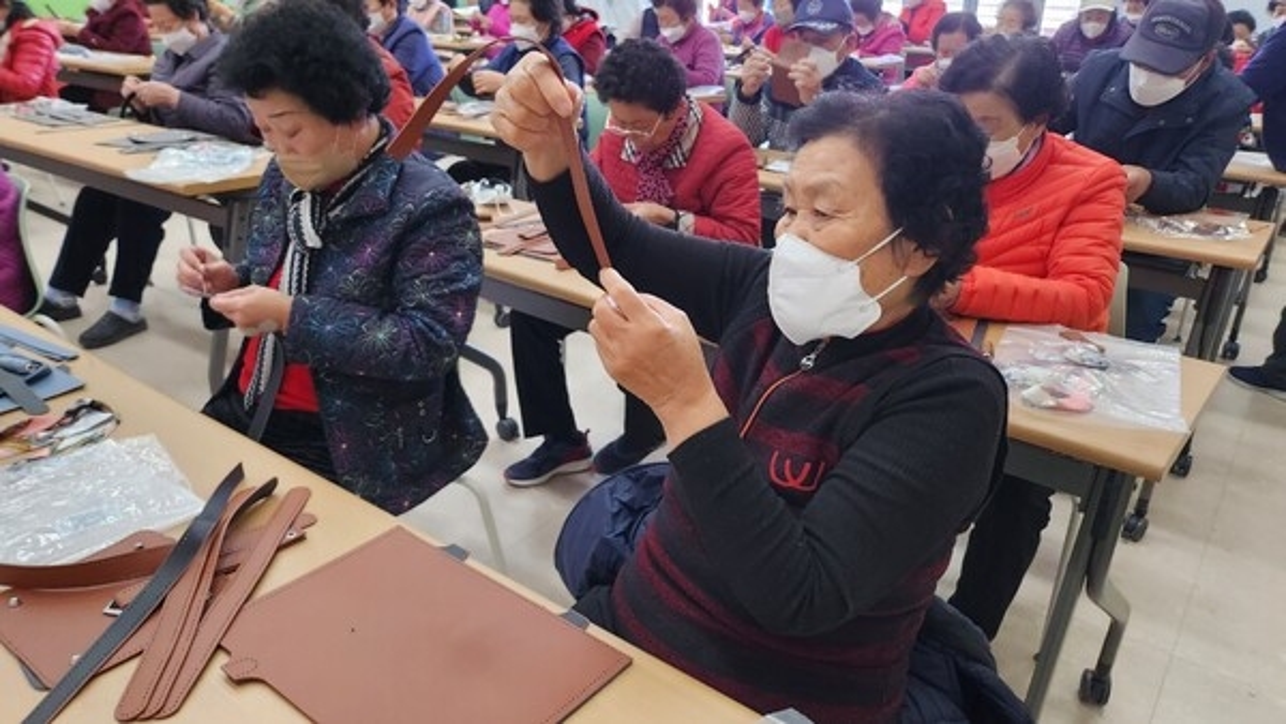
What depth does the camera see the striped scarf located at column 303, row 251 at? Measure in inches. 60.4
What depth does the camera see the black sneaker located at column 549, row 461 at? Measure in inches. 91.9
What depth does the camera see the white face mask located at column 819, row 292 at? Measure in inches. 45.5
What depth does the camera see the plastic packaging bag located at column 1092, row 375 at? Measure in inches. 62.7
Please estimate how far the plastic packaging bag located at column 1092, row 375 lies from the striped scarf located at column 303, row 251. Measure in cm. 105.0
